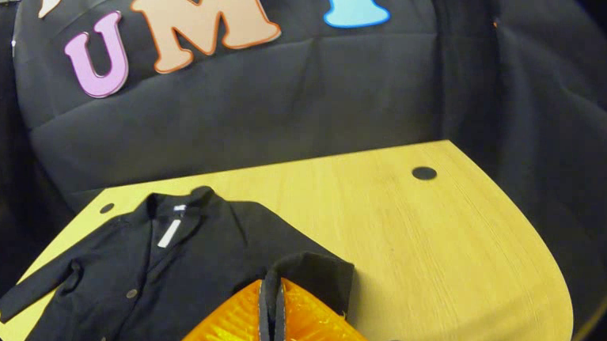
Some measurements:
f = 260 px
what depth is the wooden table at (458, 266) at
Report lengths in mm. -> about 299 mm
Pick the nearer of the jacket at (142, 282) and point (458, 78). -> the jacket at (142, 282)
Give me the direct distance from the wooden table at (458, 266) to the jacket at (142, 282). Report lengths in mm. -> about 504 mm
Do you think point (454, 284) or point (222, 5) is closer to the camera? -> point (454, 284)
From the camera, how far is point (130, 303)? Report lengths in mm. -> about 297 mm
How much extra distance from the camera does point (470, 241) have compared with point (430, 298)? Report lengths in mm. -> about 79 mm
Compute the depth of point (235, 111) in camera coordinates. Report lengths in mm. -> about 671 mm
